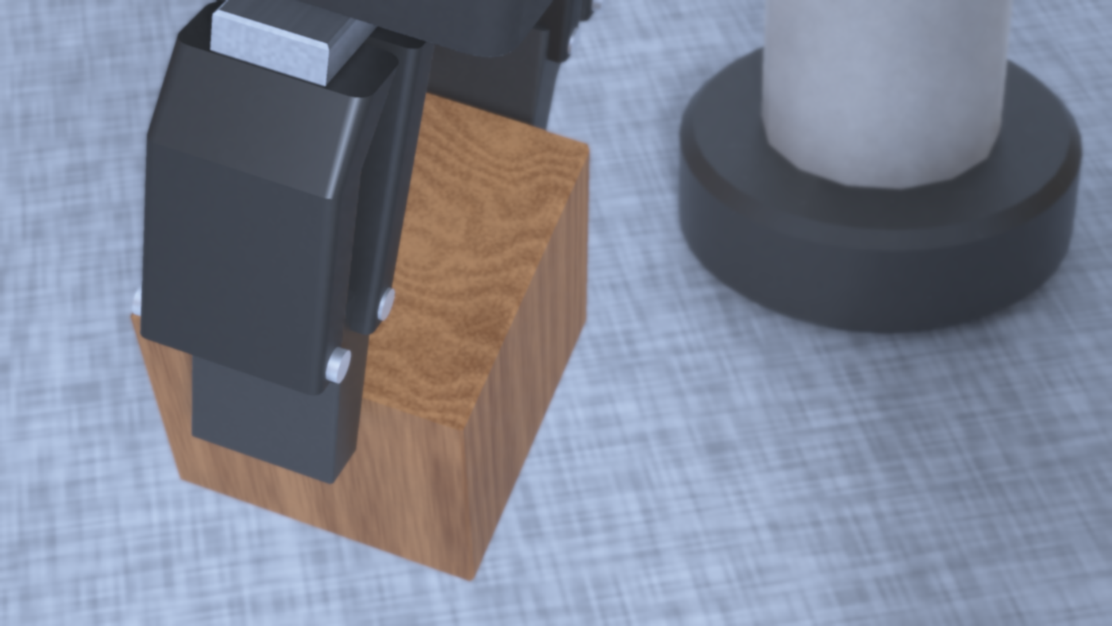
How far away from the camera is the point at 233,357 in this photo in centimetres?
30.9

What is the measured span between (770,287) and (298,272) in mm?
374

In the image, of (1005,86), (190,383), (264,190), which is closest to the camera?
(264,190)

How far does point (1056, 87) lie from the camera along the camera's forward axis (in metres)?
0.760

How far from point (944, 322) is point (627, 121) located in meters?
0.142

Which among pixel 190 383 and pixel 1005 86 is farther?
pixel 1005 86

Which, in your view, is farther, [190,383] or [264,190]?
[190,383]

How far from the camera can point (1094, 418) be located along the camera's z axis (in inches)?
24.76

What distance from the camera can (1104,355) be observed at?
65.0cm

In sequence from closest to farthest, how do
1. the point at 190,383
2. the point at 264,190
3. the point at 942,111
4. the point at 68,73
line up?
the point at 264,190
the point at 190,383
the point at 942,111
the point at 68,73

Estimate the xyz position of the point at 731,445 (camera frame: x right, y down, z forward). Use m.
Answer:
(0.046, 0.035, 0.624)

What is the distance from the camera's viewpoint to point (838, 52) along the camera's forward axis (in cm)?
63.4

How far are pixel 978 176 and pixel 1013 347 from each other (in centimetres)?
4.8

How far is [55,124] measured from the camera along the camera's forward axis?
758 millimetres

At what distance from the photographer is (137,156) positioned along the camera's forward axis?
742mm

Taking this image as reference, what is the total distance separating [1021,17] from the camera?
796 millimetres

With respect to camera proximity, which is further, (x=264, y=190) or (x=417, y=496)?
(x=417, y=496)

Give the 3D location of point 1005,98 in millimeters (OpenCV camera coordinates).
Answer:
(130, -62, 690)

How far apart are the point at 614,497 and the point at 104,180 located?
8.45 inches

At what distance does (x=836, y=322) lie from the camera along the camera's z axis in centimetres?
65.6

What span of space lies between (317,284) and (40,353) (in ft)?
1.258

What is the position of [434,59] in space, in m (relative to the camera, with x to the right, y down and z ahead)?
(-0.020, -0.041, 0.386)

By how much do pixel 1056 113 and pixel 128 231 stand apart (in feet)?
0.896
